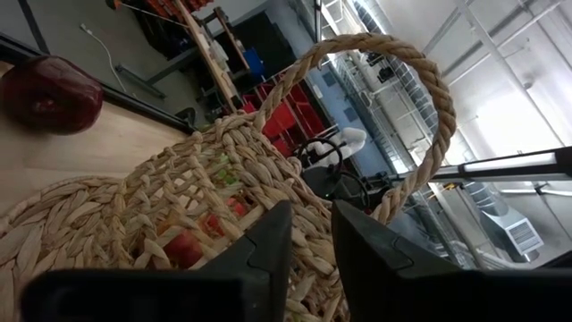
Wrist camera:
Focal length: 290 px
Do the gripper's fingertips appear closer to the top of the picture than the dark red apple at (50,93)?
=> No.
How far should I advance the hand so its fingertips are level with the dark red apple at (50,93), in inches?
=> 6.8 inches.
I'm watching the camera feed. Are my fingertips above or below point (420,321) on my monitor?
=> Above.
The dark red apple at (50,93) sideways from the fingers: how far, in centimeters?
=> 23.0 centimeters left.
